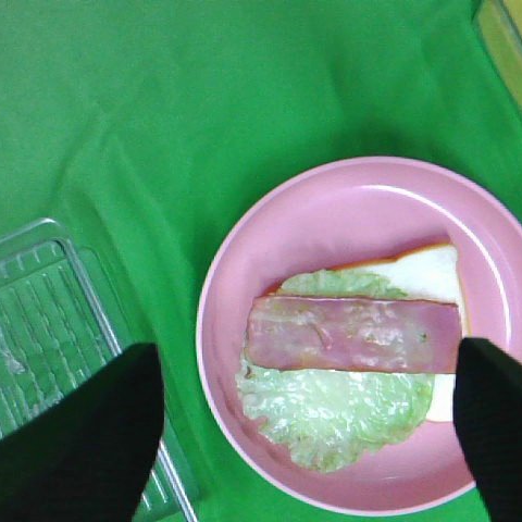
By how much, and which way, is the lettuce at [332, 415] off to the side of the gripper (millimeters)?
17 mm to the right
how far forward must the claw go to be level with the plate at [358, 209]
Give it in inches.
around 8.4 in
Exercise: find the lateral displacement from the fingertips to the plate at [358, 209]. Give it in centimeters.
3.5 cm to the right
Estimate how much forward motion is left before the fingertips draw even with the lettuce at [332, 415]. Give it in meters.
around 0.157 m
